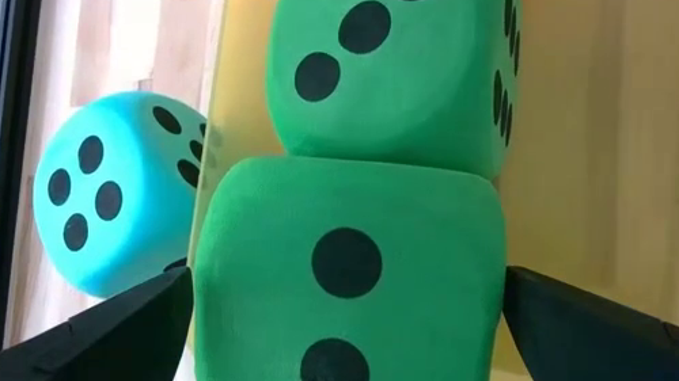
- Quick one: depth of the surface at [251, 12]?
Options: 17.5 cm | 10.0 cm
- 17.5 cm
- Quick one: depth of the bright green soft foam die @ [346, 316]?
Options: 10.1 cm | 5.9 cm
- 10.1 cm
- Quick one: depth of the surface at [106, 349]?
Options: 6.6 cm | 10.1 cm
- 6.6 cm
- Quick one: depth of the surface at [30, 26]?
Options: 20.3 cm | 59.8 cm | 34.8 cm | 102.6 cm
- 34.8 cm
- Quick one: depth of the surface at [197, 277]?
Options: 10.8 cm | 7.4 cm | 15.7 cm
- 10.8 cm
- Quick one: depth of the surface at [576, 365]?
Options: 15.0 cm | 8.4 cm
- 8.4 cm
